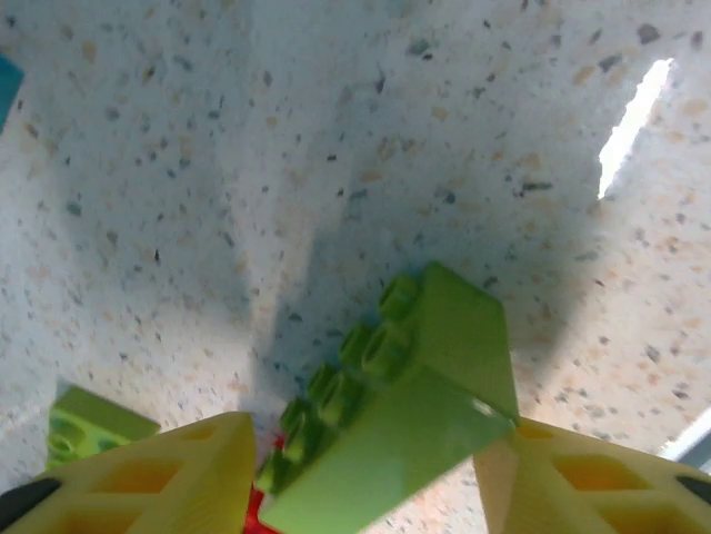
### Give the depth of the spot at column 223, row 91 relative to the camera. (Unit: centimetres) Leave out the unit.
7.9

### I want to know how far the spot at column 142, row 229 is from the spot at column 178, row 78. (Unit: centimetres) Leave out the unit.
3.7

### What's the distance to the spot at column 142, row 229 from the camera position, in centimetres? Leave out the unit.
10.0

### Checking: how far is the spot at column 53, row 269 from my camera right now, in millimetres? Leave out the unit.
112

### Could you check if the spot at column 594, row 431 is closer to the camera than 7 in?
Yes.

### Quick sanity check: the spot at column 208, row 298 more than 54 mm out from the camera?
Yes.

